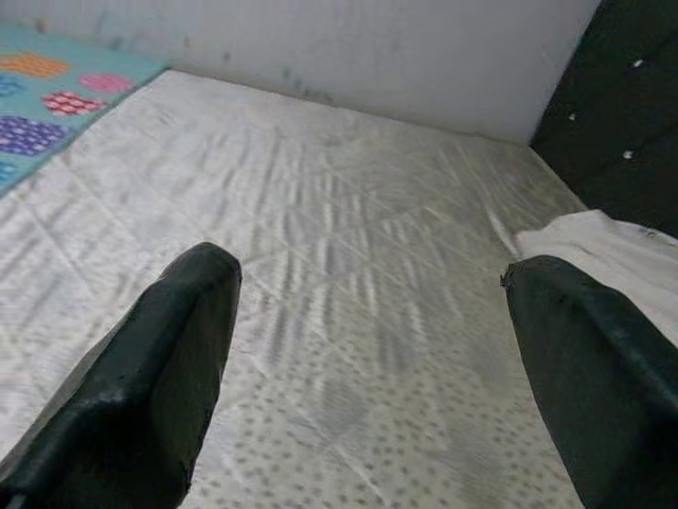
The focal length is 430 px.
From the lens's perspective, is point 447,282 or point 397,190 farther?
point 397,190

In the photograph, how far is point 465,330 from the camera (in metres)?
0.674

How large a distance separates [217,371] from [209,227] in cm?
67.5

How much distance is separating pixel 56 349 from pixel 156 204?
1.062 feet

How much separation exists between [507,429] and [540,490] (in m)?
0.073

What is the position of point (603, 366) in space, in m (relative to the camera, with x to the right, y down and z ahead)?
(0.042, 0.018, 0.068)

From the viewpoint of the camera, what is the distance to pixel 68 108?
0.958m

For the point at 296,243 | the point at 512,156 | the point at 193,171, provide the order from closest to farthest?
the point at 296,243
the point at 193,171
the point at 512,156

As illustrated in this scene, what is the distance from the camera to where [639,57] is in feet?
3.497

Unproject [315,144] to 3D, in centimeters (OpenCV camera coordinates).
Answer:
(-6.3, -27.0, 110.0)

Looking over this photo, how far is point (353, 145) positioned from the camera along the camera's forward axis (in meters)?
1.152

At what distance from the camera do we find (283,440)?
1.528 ft

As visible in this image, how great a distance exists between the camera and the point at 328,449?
470 millimetres

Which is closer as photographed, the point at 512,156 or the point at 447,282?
the point at 447,282

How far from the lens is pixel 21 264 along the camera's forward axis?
581 millimetres

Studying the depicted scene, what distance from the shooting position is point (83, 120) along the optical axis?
0.936 metres

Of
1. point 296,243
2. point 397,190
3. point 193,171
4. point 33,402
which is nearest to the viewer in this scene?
point 33,402

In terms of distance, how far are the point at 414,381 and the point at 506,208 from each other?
0.639 metres

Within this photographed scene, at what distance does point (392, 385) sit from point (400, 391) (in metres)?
0.013

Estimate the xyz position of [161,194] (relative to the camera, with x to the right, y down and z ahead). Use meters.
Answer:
(-0.321, -0.101, 0.776)

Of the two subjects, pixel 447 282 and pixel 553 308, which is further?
pixel 447 282

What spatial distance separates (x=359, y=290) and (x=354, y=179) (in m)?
0.376

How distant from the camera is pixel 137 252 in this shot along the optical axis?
0.645 m
